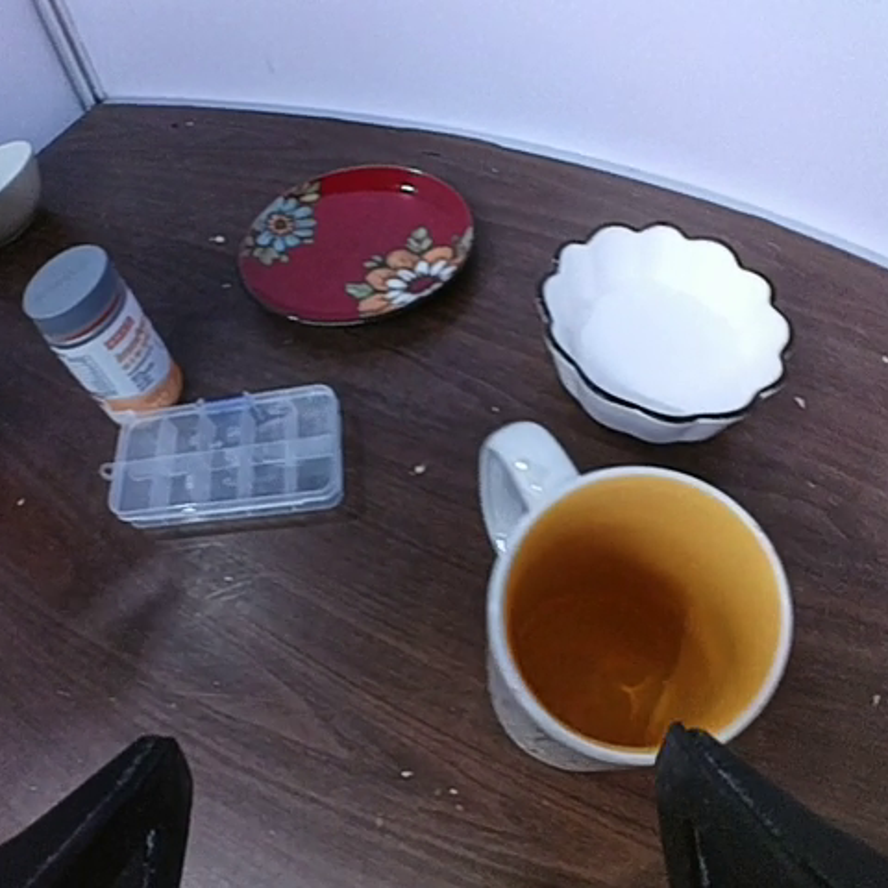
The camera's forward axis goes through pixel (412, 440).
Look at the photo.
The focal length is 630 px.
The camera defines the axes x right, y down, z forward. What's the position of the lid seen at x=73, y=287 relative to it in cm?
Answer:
(-16.8, -7.5, 27.4)
